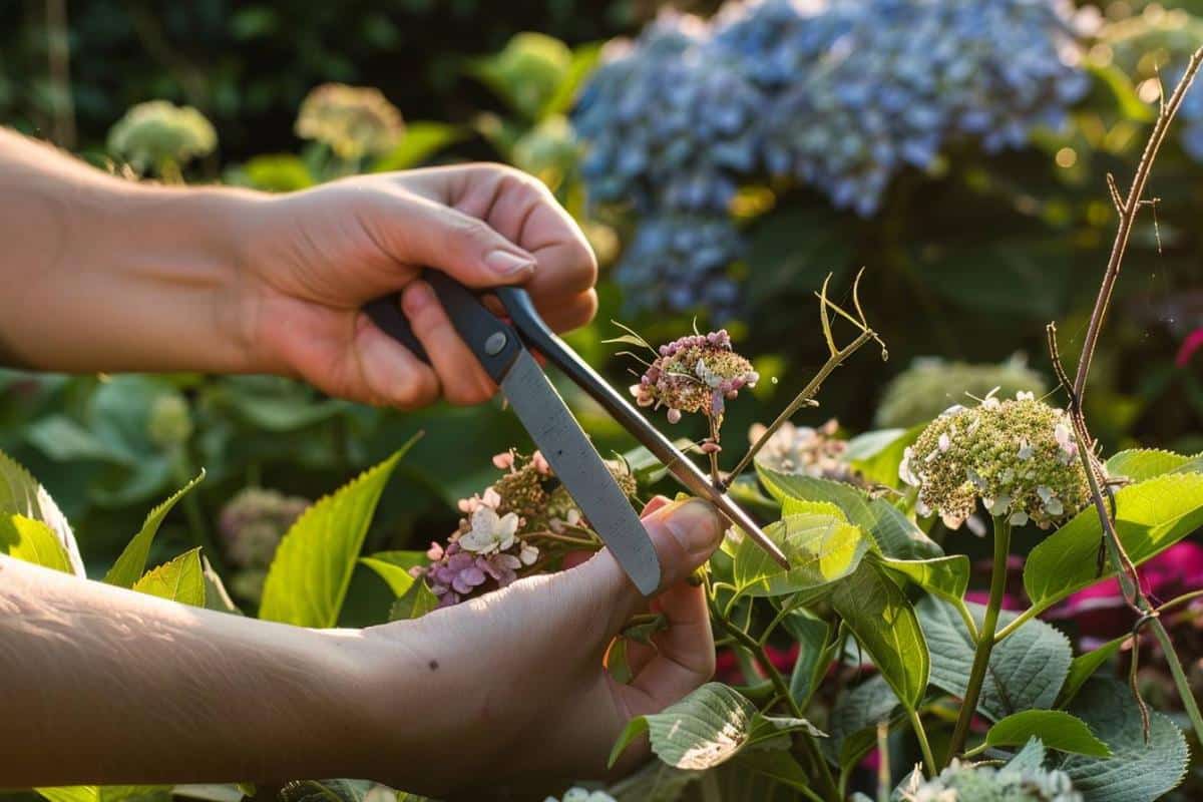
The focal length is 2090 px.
How far is it from the green leaf near (706, 728) over to the green stem near (984, 634) (centimeters)? Reply in plain English.
Around 9.3 cm.
Distance of the green stem near (984, 634) from the lens (centimeters)? Reply in plain English.
Roughly 59.3 cm.
In terms of distance to the camera, which is greater: the pruning shears or the green leaf near (706, 728)? Reply in plain English.
The pruning shears is deeper.
Check which of the point at (336, 346) and the metal blade near (582, 471) is farther from the camera. Reply in plain English.
The point at (336, 346) is further away.
